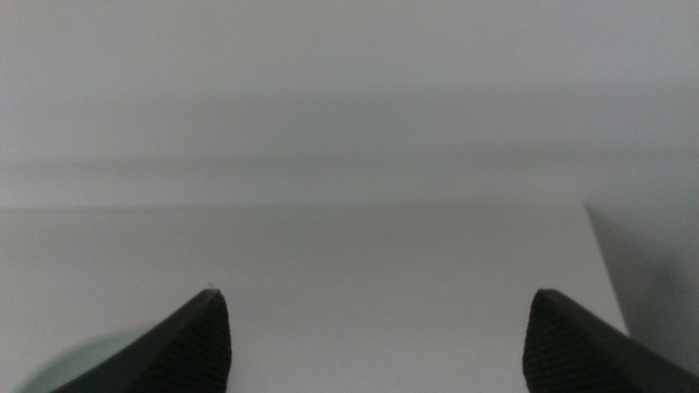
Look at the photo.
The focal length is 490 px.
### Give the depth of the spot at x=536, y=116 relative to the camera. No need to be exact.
21 in

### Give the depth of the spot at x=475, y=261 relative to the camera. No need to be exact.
23 in

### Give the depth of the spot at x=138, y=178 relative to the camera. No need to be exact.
25 in

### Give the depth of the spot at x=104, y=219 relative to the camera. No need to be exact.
25 in

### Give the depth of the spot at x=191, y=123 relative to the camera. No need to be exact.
23 in

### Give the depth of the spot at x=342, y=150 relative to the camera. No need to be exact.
23 in

